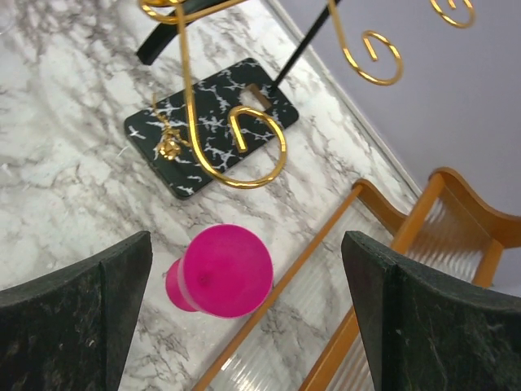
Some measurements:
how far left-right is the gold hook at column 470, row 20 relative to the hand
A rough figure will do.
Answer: right: 9 inches
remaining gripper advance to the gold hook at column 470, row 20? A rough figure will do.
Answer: 10 inches
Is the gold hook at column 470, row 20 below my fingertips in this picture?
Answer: no
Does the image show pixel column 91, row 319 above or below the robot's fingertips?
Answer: below
